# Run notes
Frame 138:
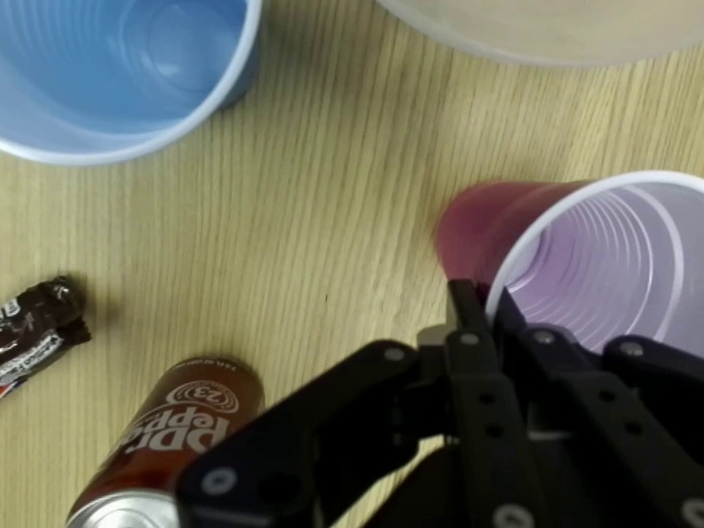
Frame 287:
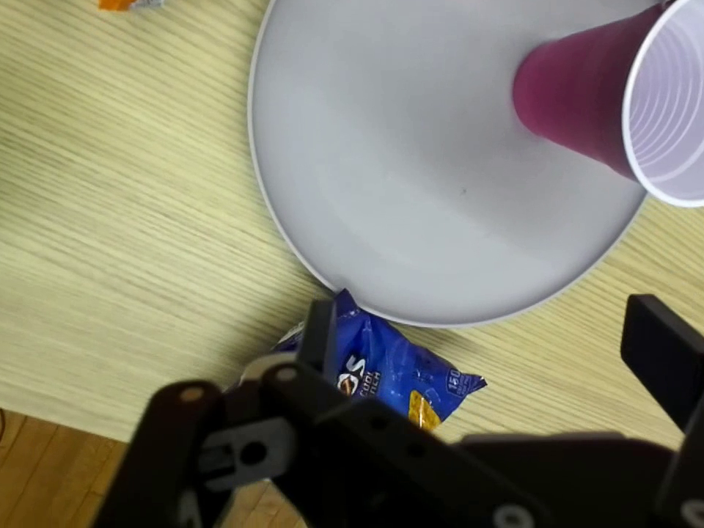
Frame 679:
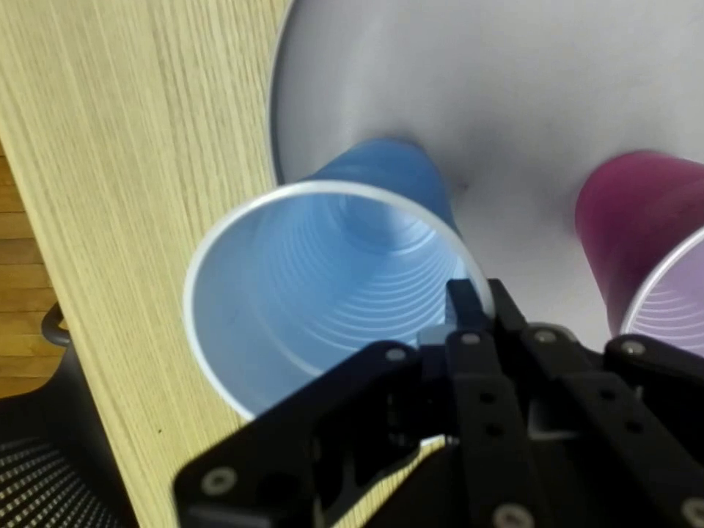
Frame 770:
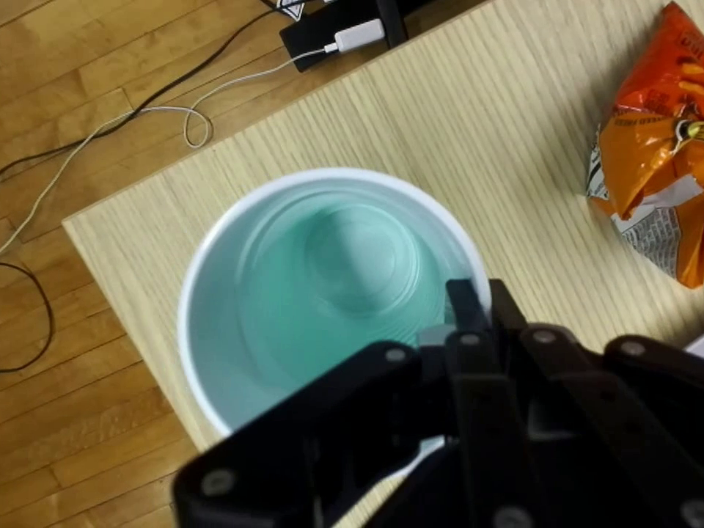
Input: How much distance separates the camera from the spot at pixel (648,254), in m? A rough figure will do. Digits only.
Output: 0.23
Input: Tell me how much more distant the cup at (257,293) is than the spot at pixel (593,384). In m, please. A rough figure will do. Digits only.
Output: 0.09
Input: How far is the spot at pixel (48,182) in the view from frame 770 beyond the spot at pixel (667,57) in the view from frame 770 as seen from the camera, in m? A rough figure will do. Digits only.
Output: 0.76
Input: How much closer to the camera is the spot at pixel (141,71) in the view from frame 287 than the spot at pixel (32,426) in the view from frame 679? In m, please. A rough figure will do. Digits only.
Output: 0.34
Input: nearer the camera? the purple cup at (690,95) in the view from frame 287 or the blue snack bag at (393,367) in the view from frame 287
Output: purple cup
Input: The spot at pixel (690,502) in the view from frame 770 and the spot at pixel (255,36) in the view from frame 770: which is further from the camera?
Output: spot at pixel (255,36) in the view from frame 770
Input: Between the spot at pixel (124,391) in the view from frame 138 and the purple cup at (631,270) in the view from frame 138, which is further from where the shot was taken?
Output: spot at pixel (124,391) in the view from frame 138
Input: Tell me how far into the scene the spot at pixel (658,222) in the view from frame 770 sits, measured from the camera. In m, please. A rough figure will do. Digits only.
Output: 0.22
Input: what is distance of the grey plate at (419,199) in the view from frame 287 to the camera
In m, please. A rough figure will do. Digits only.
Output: 0.33
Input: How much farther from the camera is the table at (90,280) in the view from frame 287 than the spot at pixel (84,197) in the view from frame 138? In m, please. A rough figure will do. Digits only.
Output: 0.06
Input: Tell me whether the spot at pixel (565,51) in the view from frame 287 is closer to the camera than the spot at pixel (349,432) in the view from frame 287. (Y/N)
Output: N
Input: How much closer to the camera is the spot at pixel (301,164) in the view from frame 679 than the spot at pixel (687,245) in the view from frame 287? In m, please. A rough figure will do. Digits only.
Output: 0.12
